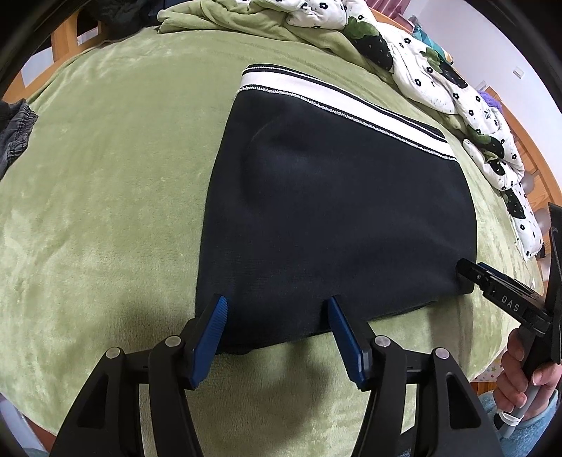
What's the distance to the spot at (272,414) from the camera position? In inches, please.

4.5

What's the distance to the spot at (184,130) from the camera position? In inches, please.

7.5

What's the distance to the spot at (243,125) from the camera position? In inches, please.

6.9

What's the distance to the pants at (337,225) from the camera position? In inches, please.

6.0

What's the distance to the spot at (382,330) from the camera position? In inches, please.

6.3

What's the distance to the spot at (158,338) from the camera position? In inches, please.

4.6

